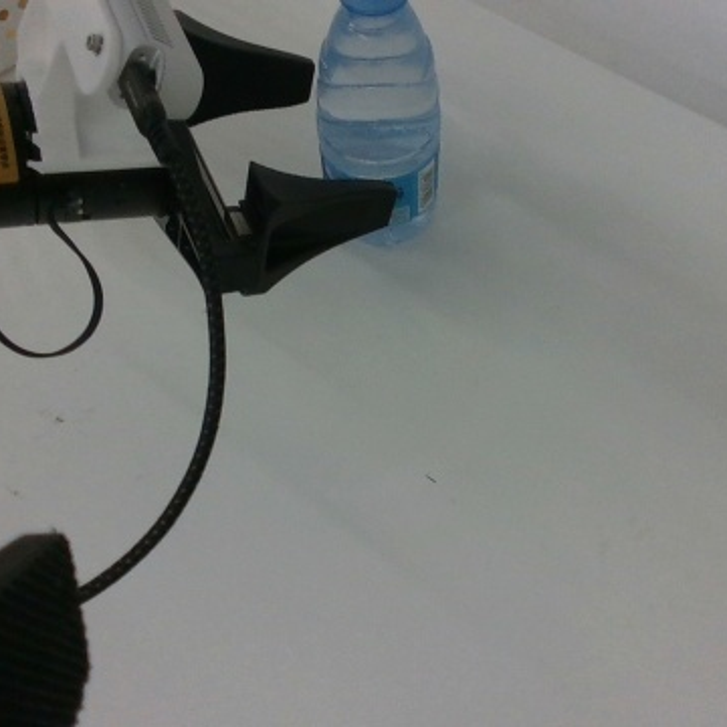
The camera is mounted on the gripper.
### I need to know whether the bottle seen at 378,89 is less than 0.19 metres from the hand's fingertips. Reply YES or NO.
NO

